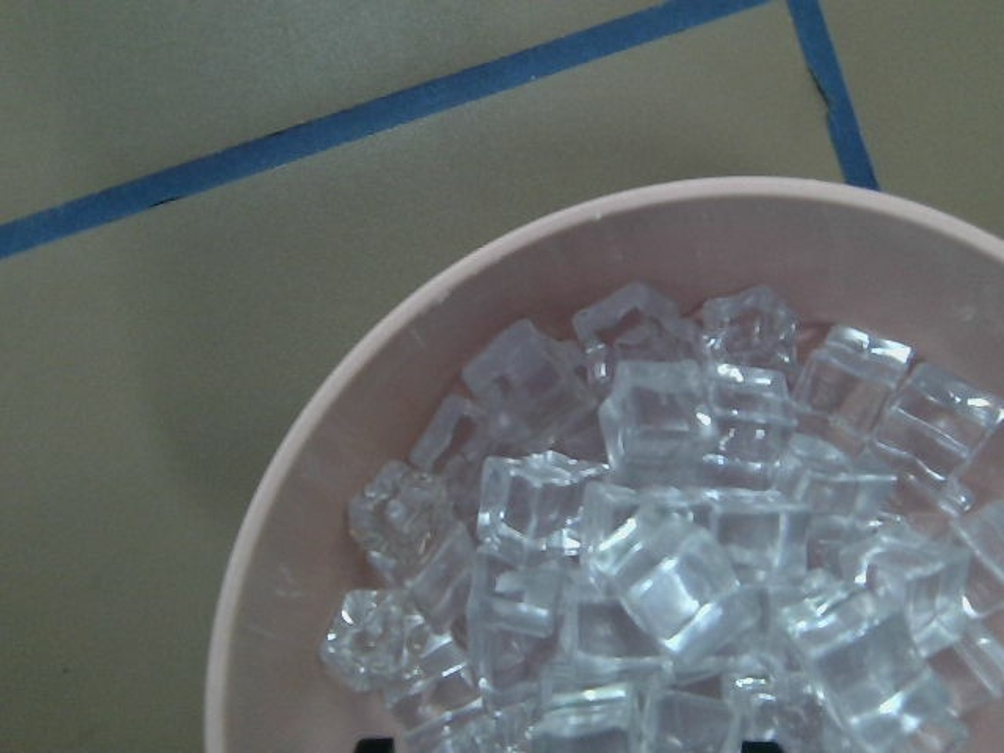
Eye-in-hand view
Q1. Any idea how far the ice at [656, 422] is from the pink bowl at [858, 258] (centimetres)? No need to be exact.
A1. 6 centimetres

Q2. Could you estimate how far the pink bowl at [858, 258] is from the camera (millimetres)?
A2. 154 millimetres

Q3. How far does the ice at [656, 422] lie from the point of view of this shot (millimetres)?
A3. 172 millimetres

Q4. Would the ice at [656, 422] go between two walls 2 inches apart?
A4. yes

